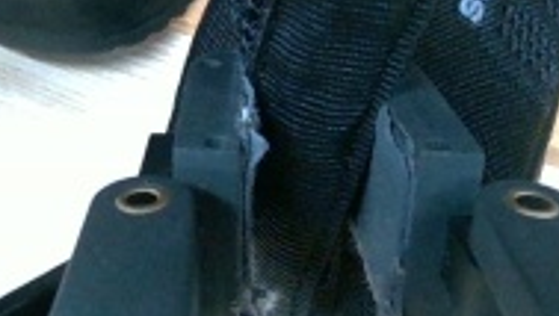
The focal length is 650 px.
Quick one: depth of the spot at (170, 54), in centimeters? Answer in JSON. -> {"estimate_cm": 21.5}
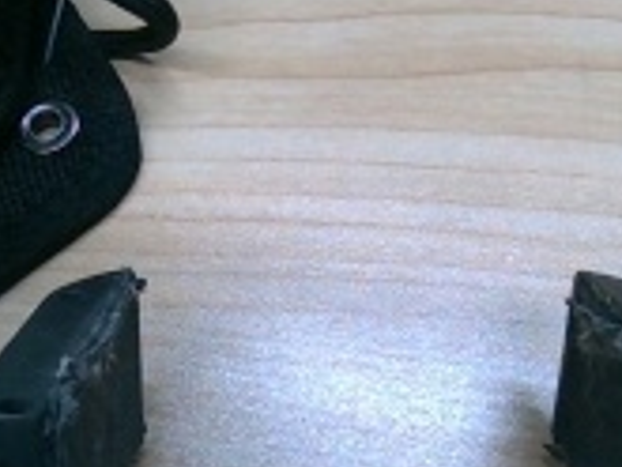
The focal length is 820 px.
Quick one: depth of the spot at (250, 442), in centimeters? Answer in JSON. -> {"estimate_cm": 10.9}
